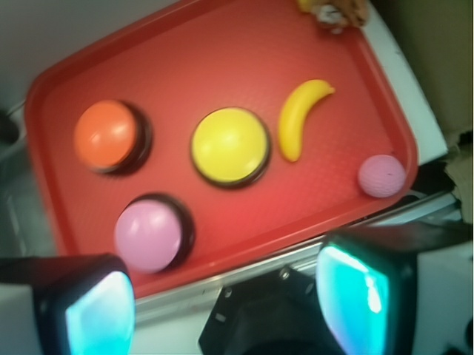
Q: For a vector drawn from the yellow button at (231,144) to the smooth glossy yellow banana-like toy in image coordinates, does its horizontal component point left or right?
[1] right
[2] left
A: [1]
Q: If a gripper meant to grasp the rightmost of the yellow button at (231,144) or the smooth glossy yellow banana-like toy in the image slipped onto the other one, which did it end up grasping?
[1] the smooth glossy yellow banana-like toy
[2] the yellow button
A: [2]
